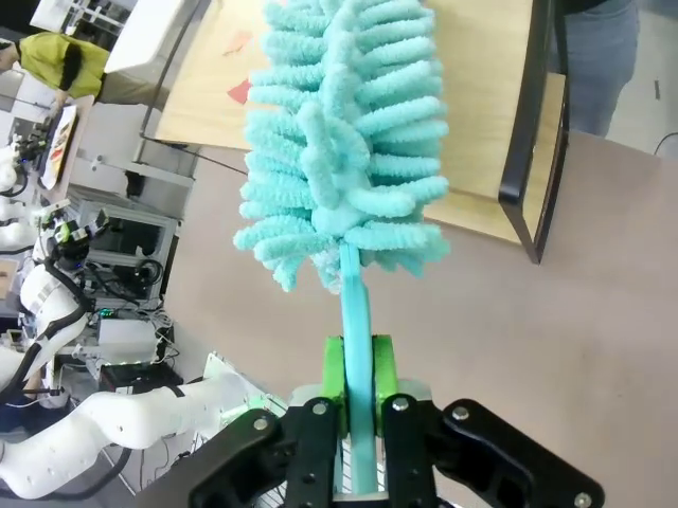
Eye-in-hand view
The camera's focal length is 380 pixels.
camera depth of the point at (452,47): 21 cm.
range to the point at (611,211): 43 cm.
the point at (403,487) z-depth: 7 cm.
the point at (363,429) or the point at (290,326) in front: The point at (363,429).
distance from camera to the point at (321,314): 66 cm.
